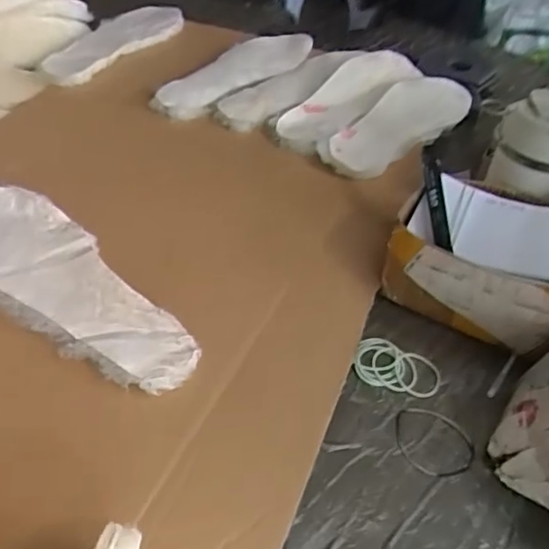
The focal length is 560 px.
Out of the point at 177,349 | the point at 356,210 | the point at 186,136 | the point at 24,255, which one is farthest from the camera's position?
the point at 186,136

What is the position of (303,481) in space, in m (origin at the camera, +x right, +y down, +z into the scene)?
(0.021, 0.149, 0.406)

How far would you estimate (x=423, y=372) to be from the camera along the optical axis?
0.489m

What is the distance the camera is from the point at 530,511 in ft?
1.328

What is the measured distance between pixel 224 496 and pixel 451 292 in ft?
0.826

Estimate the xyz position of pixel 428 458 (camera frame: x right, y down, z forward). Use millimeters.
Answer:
(117, 141, 430)

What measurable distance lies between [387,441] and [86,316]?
263 mm

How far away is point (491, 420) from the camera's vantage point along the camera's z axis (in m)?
0.455

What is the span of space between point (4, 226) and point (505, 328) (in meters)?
0.467

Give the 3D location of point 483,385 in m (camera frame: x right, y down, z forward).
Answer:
(0.178, 0.095, 0.480)

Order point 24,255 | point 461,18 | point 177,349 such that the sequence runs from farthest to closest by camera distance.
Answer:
point 461,18, point 24,255, point 177,349

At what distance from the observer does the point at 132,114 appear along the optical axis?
72.7 cm

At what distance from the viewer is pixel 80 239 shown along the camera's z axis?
0.528 meters

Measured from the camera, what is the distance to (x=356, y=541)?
1.251 ft

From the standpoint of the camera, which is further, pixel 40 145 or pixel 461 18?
pixel 461 18

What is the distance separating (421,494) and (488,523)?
0.158 feet

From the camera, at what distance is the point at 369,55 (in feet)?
2.654

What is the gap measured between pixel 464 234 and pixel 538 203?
3.12 inches

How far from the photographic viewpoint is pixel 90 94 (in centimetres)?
75.5

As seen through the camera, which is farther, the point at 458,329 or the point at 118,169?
the point at 118,169

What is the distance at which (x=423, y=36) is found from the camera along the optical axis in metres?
1.005

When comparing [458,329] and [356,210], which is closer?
[458,329]
